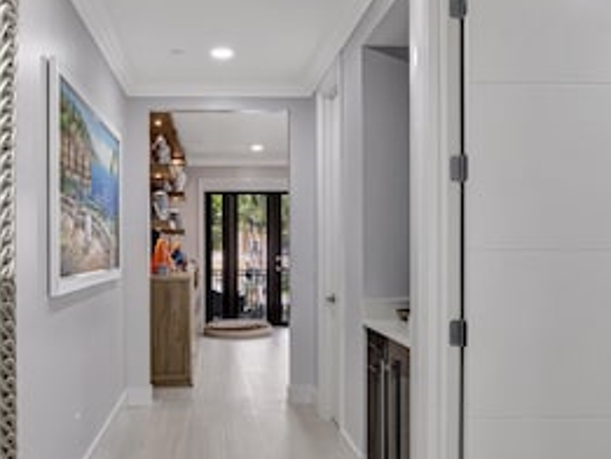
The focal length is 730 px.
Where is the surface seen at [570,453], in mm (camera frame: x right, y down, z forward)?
(934, 801, 2686)

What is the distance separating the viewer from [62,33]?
332 centimetres

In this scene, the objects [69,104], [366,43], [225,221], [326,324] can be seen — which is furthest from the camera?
[225,221]

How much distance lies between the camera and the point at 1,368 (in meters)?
2.21

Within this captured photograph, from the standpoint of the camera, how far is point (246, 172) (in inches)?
450

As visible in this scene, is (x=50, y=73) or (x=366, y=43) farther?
(x=366, y=43)

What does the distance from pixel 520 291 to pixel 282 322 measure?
30.4 feet

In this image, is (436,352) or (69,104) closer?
(436,352)

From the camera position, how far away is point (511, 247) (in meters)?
2.68

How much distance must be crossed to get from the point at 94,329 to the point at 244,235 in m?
7.50

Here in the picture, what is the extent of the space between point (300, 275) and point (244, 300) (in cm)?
591

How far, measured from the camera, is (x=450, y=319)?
268 cm

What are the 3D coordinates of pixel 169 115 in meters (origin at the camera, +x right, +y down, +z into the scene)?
(-1.41, -1.16, 7.43)

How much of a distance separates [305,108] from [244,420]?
257 centimetres

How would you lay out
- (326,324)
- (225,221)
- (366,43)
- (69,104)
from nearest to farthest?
(69,104)
(366,43)
(326,324)
(225,221)

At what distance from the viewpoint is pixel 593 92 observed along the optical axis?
2.72 meters

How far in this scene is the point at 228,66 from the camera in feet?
17.9

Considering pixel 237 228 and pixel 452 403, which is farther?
pixel 237 228

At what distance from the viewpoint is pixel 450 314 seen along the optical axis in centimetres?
268

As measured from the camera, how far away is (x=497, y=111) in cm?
268

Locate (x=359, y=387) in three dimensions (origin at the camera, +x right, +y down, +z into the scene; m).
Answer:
(0.31, 0.94, 4.37)

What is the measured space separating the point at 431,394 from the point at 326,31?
8.79 feet

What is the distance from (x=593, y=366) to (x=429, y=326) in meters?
0.59
